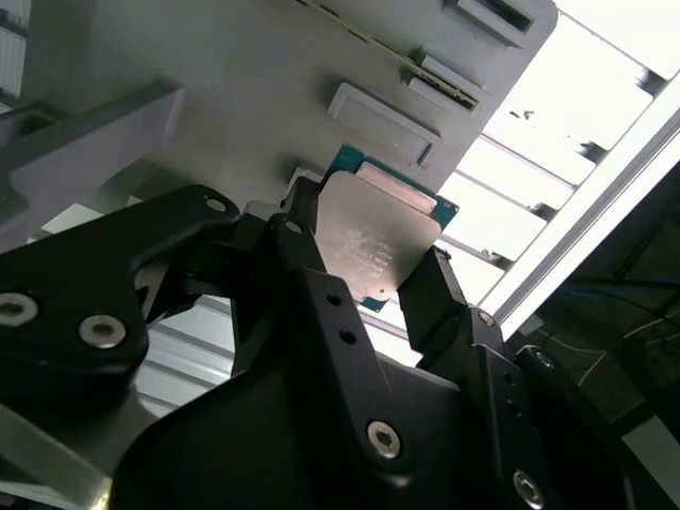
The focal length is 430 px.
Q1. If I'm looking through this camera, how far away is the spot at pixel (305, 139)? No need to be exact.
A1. 22 cm from the camera.

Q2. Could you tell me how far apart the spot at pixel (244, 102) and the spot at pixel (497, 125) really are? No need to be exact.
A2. Just about 13 cm.

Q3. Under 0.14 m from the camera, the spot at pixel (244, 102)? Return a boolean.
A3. False

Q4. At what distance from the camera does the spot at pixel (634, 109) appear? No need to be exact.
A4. Maybe 22 cm.

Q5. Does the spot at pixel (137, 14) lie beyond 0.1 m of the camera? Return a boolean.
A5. True

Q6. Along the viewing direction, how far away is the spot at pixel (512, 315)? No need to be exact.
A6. About 29 cm from the camera.

